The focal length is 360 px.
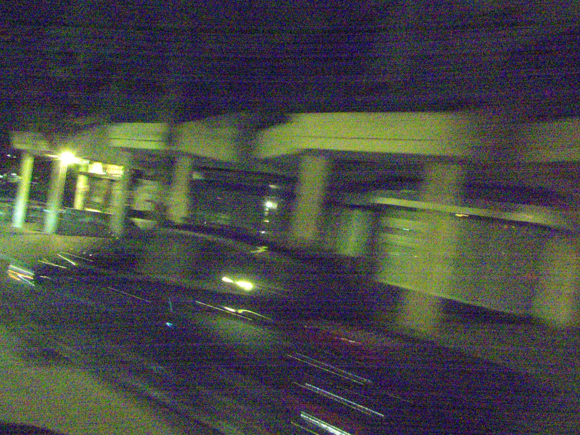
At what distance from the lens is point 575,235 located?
6.94 meters

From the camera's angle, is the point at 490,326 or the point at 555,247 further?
the point at 555,247

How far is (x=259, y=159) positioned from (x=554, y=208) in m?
6.27

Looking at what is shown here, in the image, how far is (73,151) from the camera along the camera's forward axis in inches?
456

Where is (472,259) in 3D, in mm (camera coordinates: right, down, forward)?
(3605, 801, 7102)

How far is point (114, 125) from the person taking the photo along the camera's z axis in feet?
30.8

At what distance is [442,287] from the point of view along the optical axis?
7344 millimetres

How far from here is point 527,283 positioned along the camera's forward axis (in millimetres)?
6871

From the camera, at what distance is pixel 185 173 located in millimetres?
8658

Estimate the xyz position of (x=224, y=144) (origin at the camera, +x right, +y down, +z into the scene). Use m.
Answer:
(-1.61, -1.72, 8.78)

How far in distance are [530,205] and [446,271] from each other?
74.2 inches

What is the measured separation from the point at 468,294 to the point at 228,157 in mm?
6088

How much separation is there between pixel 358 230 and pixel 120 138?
6751 mm

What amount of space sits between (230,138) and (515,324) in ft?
23.2

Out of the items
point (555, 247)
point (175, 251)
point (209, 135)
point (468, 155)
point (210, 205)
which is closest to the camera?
point (175, 251)

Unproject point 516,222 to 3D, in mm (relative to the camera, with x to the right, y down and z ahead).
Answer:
(4244, 96, 6783)

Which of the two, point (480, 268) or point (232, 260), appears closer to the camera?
point (232, 260)

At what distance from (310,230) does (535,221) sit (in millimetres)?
4017

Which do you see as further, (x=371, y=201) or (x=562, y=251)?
(x=371, y=201)

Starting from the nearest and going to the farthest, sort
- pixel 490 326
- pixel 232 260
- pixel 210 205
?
pixel 232 260, pixel 490 326, pixel 210 205

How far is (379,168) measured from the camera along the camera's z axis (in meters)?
8.63

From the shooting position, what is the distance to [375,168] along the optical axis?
30.1ft

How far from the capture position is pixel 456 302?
710 cm
